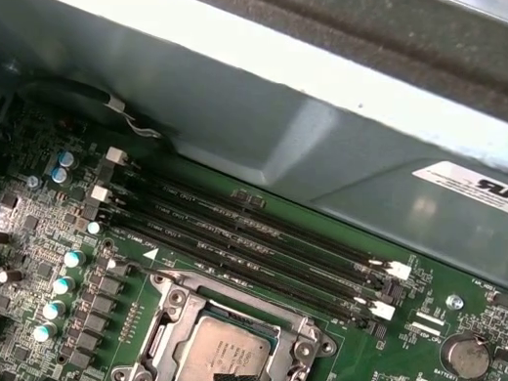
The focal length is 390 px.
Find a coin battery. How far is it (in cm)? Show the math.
Pixel: (465, 354)
Opposite edges: (456, 375), (476, 334)
Size in pixels = √((476 - 456)² + (375 - 334)²) = 46 px
True size ≈ 2.3 cm
Depth = focal length · true size / size in pixels = 390 · 2.3 / 46 = 19.5 cm
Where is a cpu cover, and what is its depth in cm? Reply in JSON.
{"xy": [159, 331], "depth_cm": 19.7}
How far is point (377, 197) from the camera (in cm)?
13.6
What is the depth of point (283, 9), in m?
0.054
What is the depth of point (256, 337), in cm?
19.2
